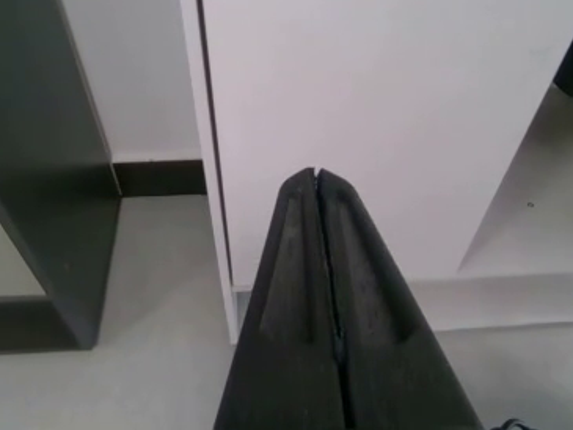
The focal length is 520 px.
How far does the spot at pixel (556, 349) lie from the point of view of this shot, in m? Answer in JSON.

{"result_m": 0.531}

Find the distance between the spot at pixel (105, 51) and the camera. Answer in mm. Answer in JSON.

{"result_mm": 488}

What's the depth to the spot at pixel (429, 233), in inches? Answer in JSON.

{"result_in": 15.6}

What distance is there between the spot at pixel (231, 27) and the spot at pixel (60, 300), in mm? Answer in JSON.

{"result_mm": 295}

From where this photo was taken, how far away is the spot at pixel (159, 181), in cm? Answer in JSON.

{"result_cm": 62.1}

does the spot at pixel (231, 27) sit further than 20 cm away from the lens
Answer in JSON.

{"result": true}

